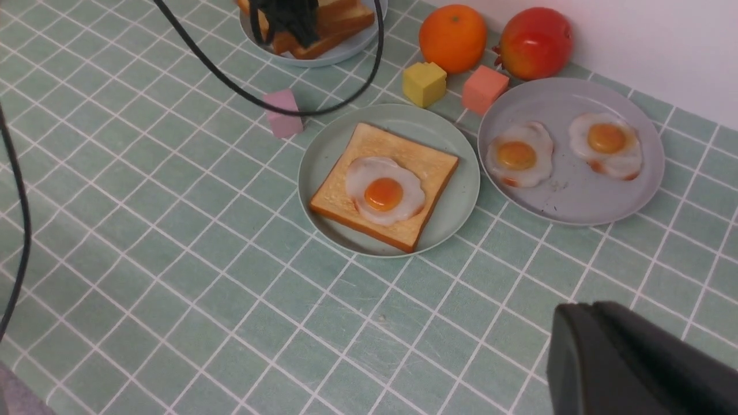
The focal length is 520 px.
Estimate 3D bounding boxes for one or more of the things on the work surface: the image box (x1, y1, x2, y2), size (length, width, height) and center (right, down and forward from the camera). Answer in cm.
- gray plate: [478, 78, 665, 225]; [18.0, 17.1, 1.8]; [21.0, -6.1, 54.7] cm
- green plate: [298, 104, 481, 258]; [18.4, 17.6, 1.5]; [2.1, -3.2, 54.6] cm
- purple pink cube: [462, 66, 509, 115]; [3.8, 3.8, 3.6]; [12.8, -12.5, 58.0] cm
- yellow cube: [402, 62, 447, 108]; [4.0, 3.8, 3.6]; [6.2, -13.7, 59.2] cm
- orange fruit: [419, 4, 487, 74]; [7.4, 5.6, 5.9]; [9.5, -18.2, 60.2] cm

